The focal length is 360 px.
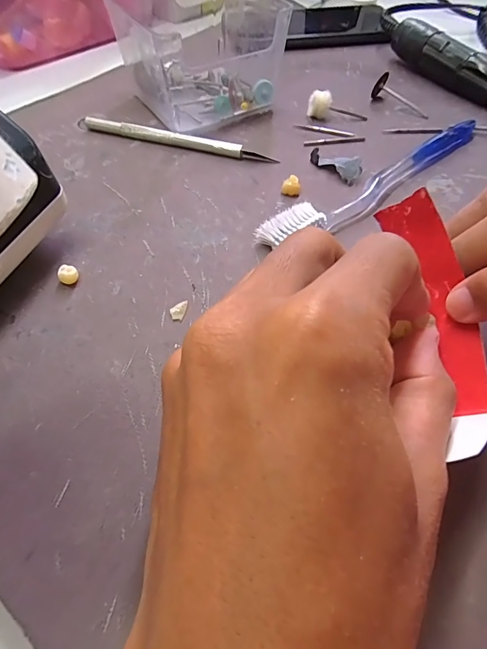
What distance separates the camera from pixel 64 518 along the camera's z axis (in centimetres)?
12.3

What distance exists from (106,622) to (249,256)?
0.514ft

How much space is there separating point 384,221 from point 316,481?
0.108 metres

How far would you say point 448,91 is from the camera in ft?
0.959

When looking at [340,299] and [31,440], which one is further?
[31,440]

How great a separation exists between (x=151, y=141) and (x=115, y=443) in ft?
0.679

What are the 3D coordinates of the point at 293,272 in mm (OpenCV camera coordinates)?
(14, -14, 100)

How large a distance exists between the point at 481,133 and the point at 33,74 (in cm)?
37.6

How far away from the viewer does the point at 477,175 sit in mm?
234

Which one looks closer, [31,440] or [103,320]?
[31,440]

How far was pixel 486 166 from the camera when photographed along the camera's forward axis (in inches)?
9.54

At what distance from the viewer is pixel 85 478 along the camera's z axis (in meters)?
0.131

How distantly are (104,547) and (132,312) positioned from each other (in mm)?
95

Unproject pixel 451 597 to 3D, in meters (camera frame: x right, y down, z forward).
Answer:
(0.065, 0.085, 0.113)

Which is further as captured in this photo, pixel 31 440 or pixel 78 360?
pixel 78 360

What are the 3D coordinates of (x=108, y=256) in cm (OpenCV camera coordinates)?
(-7.1, -3.6, 19.2)

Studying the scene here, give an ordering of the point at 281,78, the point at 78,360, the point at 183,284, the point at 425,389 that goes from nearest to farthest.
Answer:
the point at 425,389 < the point at 78,360 < the point at 183,284 < the point at 281,78

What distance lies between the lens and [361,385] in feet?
0.230

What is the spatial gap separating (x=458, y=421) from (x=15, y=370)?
6.68 inches

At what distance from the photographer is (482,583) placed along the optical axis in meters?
0.114

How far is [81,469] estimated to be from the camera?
13.2 cm

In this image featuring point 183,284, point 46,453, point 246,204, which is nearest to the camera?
point 46,453

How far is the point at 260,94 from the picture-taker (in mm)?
265
